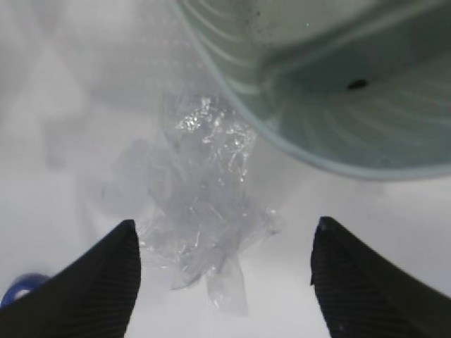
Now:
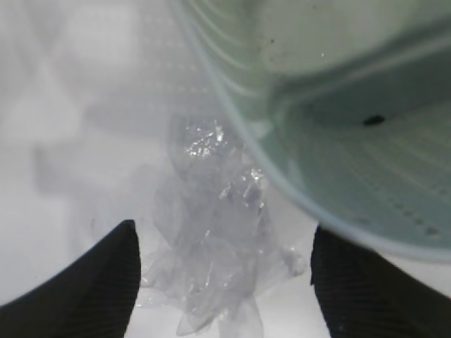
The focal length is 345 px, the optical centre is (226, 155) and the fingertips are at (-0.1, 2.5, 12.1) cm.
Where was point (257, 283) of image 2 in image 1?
[241, 242]
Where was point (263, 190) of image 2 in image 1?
[247, 157]
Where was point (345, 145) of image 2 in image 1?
[328, 108]
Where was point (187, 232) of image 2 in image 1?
[177, 199]
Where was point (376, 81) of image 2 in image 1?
[360, 46]
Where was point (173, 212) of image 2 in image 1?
[165, 181]
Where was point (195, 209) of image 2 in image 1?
[185, 178]
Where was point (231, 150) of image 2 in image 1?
[218, 122]
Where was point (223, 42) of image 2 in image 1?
[213, 17]
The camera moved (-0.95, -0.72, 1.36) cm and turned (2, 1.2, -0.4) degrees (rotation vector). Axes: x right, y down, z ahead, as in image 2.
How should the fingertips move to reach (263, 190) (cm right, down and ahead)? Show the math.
In image 1: (247, 157)
Lens distortion: small
Without the rotation = (247, 157) rotated by (-2, -1.2, 0.4) degrees = (240, 169)
Shift in x = 240 - 263 = -23 px
Pixels from centre = 240 - 226 = 14 px
Depth = (focal length · move right - pixels from centre · move ahead) / shift = (345 · (-0.95) - 14 · 1.36) / (-23) = (-327.75 - 19.04) / (-23) = -346.79 / (-23) = 15.1 cm
Right of the camera = (x - centre x) · depth / focal length = (263 - 226) · 15.1 / 345 = 1.6 cm
Down from the camera = (y - centre y) · depth / focal length = (190 - 155) · 15.1 / 345 = 1.5 cm
Offset = (right, down, depth) - fingertips = (1.6, 1.5, 15.1) - (-0.1, 2.5, 12.1) = (1.7, -1.0, 3.0) cm
Would the fingertips close on that exact spot? no
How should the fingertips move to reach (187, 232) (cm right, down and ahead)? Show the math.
In image 1: (177, 199)
Lens distortion: small
Without the rotation = (177, 199) rotated by (-2, -1.2, 0.4) degrees = (169, 211)
Shift in y = 211 - 232 = -21 px
Pixels from centre = 211 - 155 = 56 px
Depth = (focal length · move down - pixels from centre · move ahead) / shift = (345 · (-0.72) - 56 · 1.36) / (-21) = (-248.4 - 76.16) / (-21) = -324.56 / (-21) = 15.5 cm
Right of the camera = (x - centre x) · depth / focal length = (187 - 226) · 15.5 / 345 = -1.8 cm
Down from the camera = (y - centre y) · depth / focal length = (232 - 155) · 15.5 / 345 = 3.5 cm
Offset = (right, down, depth) - fingertips = (-1.8, 3.5, 15.5) - (-0.1, 2.5, 12.1) = (-1.7, 1.0, 3.4) cm
Would the fingertips close on that exact spot? no
